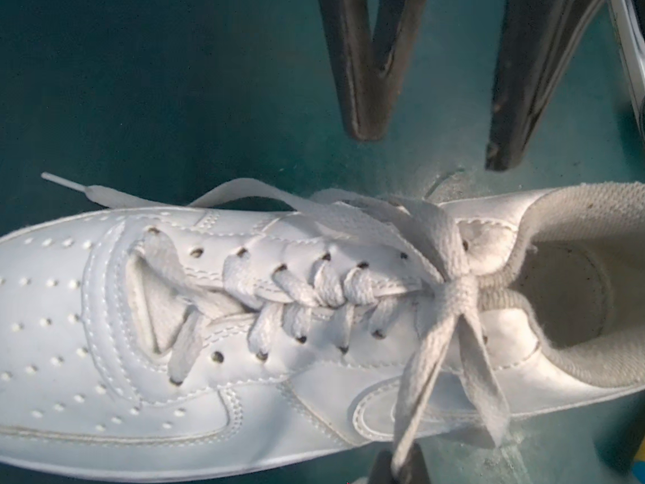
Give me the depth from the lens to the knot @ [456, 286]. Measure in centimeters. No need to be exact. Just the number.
9
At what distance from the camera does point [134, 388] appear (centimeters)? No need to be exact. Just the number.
12
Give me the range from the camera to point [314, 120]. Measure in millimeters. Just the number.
209
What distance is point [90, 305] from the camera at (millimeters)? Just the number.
125
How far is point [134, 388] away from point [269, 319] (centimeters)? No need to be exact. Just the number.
4
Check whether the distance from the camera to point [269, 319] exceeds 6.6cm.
yes
